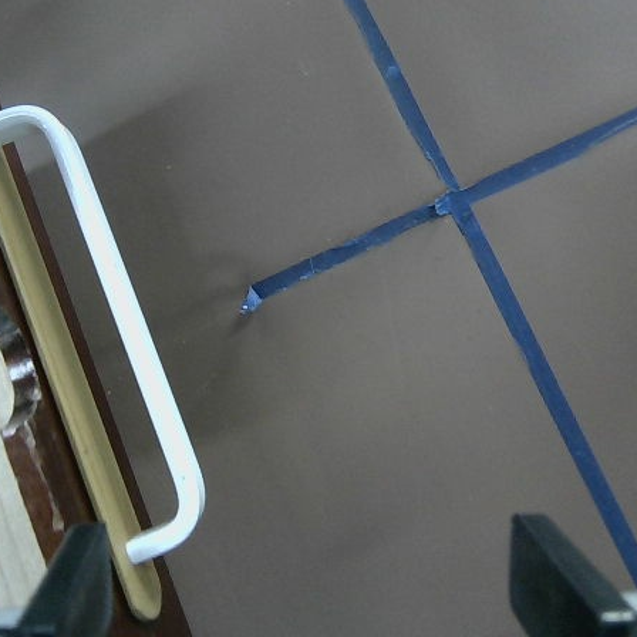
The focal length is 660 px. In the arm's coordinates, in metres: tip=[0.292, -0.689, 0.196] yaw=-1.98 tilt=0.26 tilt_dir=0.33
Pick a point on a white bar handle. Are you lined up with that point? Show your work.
White bar handle: at (4, 125)
Where the gripper would land: (344, 438)
Error right in the picture ≈ -0.113 m
Error up in the picture ≈ 0.131 m
Picture right, in the arm's axes = (cos(yaw), sin(yaw)) = (cos(-1.98), sin(-1.98)) = (-0.398, -0.917)
Picture up, in the arm's axes = (-sin(yaw), cos(yaw)) = (0.917, -0.398)
Move = error right × picture right + error up × picture up = -0.113 × (-0.398, -0.917) + 0.131 × (0.917, -0.398) = (0.165, 0.051) m
Target = tip + move = (0.292, -0.689) + (0.165, 0.051) = (0.457, -0.638) m
Length of the move = √(0.165² + 0.051²) = 0.173 m
Lined up (within 0.02 m)? 0.173 ≥ 0.02, so no
